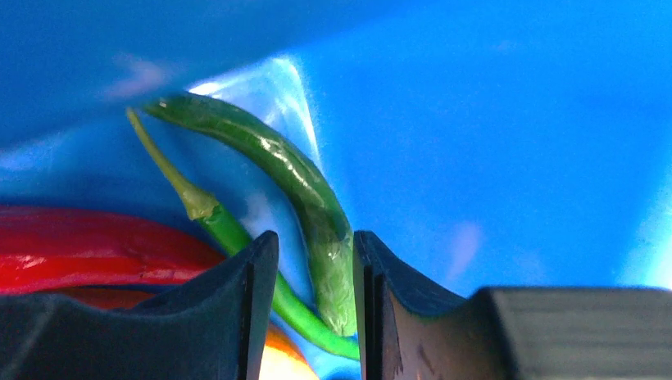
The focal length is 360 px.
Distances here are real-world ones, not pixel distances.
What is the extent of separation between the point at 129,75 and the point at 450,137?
0.102 meters

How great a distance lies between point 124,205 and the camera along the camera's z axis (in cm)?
12.7

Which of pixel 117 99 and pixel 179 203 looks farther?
pixel 179 203

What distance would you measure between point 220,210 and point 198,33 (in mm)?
64

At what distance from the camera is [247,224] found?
156 millimetres

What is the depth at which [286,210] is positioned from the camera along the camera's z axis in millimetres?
163

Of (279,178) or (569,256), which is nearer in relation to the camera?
(569,256)

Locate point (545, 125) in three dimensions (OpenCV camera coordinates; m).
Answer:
(0.050, -0.015, 0.085)

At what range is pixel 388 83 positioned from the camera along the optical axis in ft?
0.385

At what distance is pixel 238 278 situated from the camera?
0.096 metres

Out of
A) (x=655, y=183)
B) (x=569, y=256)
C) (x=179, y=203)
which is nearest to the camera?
(x=655, y=183)

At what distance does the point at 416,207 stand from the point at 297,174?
49mm

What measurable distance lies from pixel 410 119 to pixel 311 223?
0.058 meters

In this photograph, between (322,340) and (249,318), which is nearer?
(249,318)

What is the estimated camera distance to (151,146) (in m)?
0.123

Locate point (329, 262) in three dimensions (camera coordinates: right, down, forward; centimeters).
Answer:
(-0.3, 3.2, 15.8)

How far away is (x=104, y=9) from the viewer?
102mm

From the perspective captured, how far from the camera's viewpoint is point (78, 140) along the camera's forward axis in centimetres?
11.1

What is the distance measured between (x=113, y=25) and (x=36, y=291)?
0.080 m

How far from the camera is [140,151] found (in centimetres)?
12.2

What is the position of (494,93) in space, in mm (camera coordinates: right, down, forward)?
(40, -25, 91)

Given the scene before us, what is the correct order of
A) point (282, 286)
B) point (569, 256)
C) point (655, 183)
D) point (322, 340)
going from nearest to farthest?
point (655, 183) < point (569, 256) < point (282, 286) < point (322, 340)

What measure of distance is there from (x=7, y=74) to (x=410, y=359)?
126 mm
